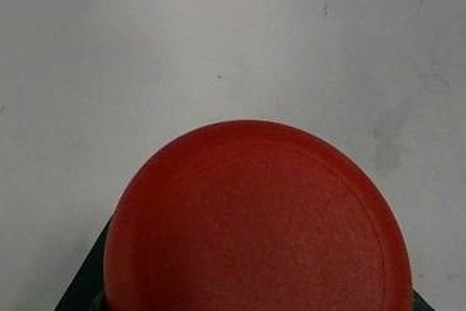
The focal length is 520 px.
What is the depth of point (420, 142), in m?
0.139
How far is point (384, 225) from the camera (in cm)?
6.6
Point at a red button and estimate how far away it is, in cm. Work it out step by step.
Position in the image: (257, 260)
Edge pixels: (103, 257), (408, 257)
Apparent size = 408 − 103 = 305 px
True size ≈ 3.8 cm
Distance = focal length × true size ÷ apparent size = 520 × 3.8 ÷ 305 = 6.5 cm
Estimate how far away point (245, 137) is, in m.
0.070
